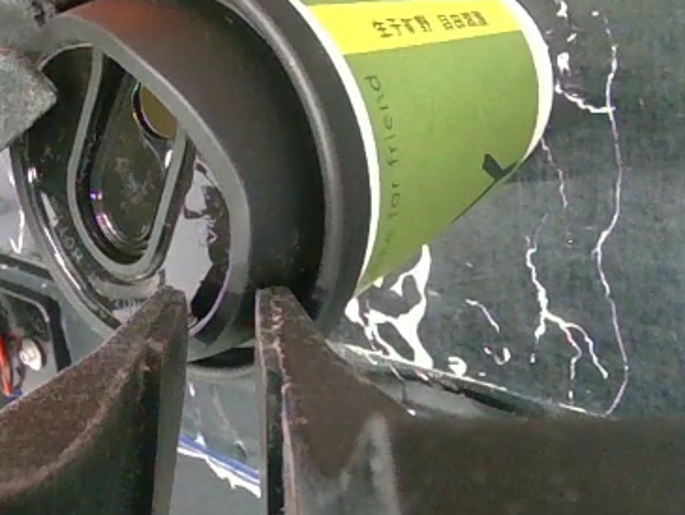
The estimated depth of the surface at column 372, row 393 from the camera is 9.5 cm.
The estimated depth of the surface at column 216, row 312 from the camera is 14.5 cm.
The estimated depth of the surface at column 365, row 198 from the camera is 14.3 cm.
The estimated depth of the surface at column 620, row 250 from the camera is 22.9 cm.
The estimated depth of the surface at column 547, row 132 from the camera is 23.1 cm.
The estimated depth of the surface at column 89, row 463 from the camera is 7.6 cm.
